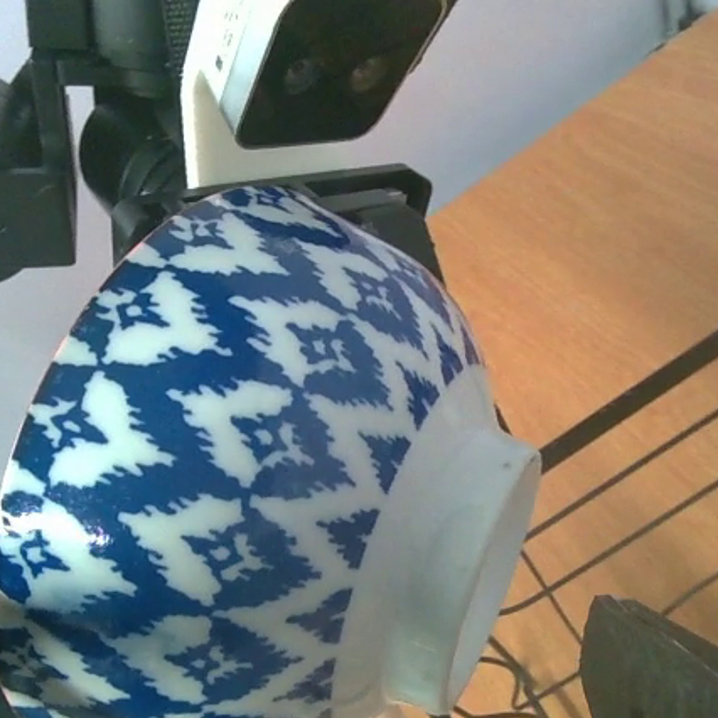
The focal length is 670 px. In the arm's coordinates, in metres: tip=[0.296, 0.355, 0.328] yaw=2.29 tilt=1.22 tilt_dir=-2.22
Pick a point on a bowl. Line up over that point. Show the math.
Bowl: pixel (260, 489)
Where the gripper would land: (291, 634)
Gap right in the image ≈ 0.008 m, after correcting for the viewing angle (in raw pixels, the point is left of the landing spot)
Gap up in the image ≈ 0.009 m
Image right, in the arm's axes = (cos(yaw), sin(yaw)) = (cos(2.29), sin(2.29)) = (-0.659, 0.752)
Image up, in the arm's axes = (-sin(yaw), cos(yaw)) = (-0.752, -0.659)
Move = gap right × image right + gap up × image up = 0.008 × (-0.659, 0.752) + 0.009 × (-0.752, -0.659) = (-0.012, 0.000) m
Target = tip + move = (0.296, 0.355) + (-0.012, 0.000) = (0.284, 0.355) m
Distance to move = √((-0.012)² + 0.000²) = 0.012 m
Already lined up (within 0.02 m)? 0.012 < 0.02, so yes
